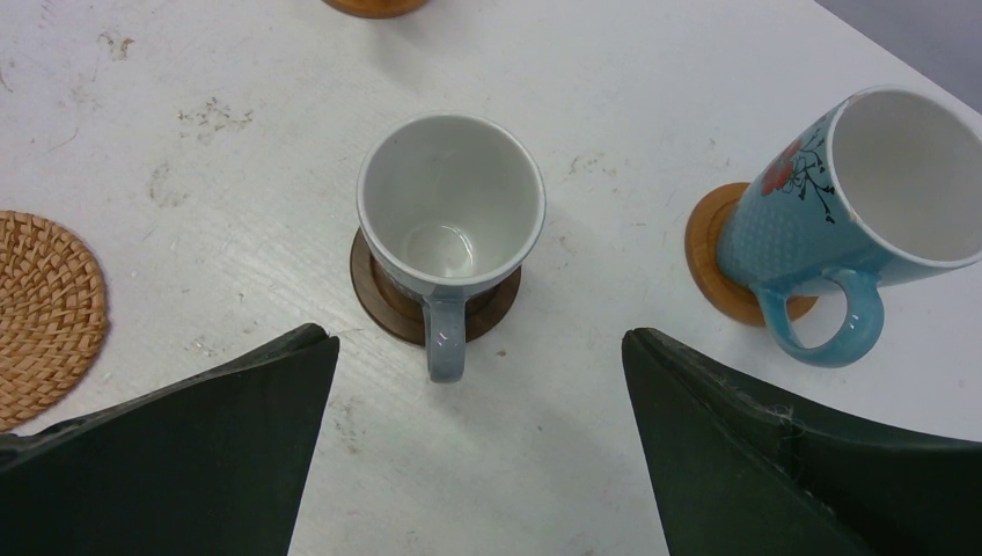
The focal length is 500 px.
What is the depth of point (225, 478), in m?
0.088
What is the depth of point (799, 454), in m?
0.069
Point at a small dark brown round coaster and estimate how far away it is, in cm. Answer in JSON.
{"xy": [394, 309], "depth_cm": 25.5}
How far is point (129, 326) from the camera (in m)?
0.238
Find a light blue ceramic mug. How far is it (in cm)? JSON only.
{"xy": [854, 220], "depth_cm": 19.1}
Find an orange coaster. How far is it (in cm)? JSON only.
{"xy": [731, 298], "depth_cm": 28.8}
